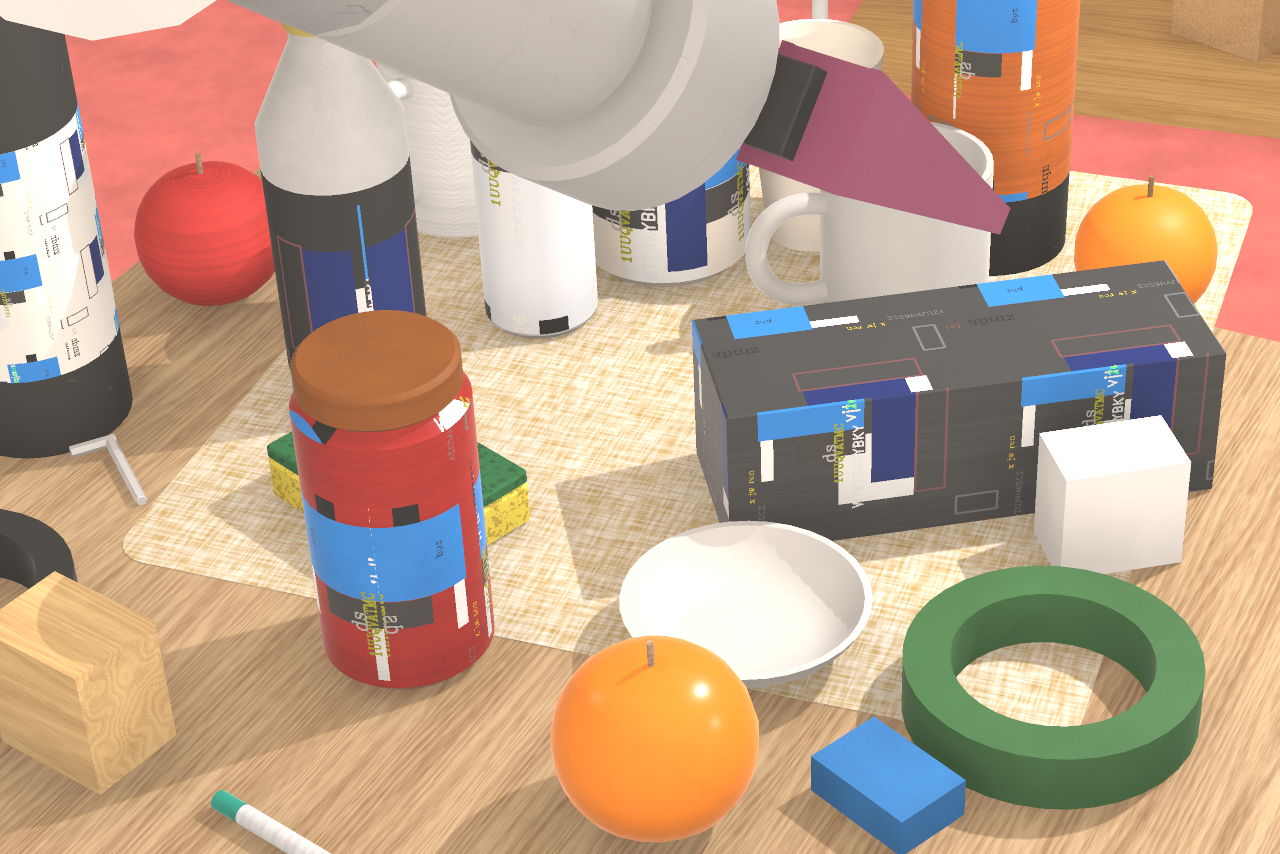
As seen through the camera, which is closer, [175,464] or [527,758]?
[527,758]

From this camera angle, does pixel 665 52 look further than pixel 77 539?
No

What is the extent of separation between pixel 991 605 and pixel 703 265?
0.29m

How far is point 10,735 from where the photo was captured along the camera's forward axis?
0.97 meters

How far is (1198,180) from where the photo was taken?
2.55 m

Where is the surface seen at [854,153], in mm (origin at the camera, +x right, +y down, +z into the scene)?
(47, -60, 563)

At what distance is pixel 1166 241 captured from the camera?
1.14m

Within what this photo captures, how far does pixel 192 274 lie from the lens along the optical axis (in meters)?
1.19

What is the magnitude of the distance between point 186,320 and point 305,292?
0.13m

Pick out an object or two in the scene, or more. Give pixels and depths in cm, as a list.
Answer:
- jar (392, 498): 92.8 cm
- bowl (751, 597): 101.8 cm

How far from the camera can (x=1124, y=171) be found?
2569 millimetres

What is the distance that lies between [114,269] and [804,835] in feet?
5.60

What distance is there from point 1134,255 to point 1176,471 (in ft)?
0.55

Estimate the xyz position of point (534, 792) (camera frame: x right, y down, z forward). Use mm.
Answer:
(-39, 134, 937)

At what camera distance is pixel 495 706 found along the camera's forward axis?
3.207 ft

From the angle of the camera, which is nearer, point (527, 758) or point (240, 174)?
point (527, 758)

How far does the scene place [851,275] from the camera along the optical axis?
1.15 meters

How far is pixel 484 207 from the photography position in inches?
45.49
